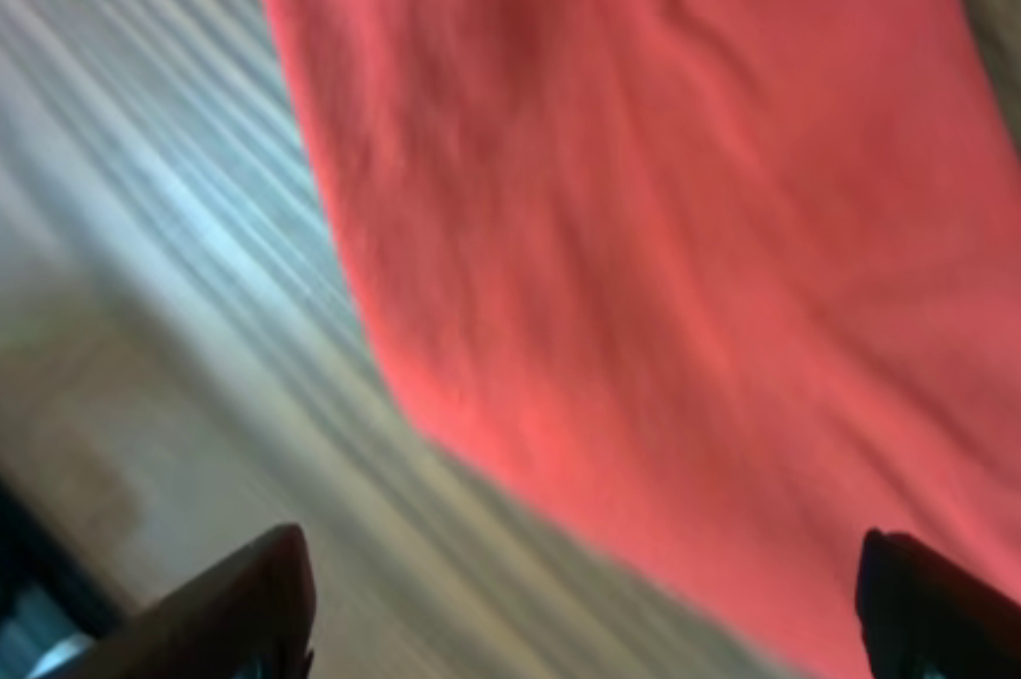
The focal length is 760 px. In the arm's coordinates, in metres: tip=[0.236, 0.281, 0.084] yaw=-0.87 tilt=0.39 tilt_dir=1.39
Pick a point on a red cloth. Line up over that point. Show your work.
Red cloth: pixel (736, 303)
Where the gripper would land: (702, 378)
Gap right in the picture ≈ 0.008 m
Gap up in the picture ≈ 0.018 m
Picture right, in the arm's axes = (cos(yaw), sin(yaw)) = (cos(-0.87), sin(-0.87)) = (0.645, -0.764)
Picture up, in the arm's axes = (-sin(yaw), cos(yaw)) = (0.764, 0.645)
Move = gap right × picture right + gap up × picture up = 0.008 × (0.645, -0.764) + 0.018 × (0.764, 0.645) = (0.019, 0.005) m
Target = tip + move = (0.236, 0.281) + (0.019, 0.005) = (0.255, 0.286) m
Distance to move = √(0.019² + 0.005²) = 0.01965 m
Lined up to begin with (within 0.02 m)? 0.01965 < 0.02, so yes
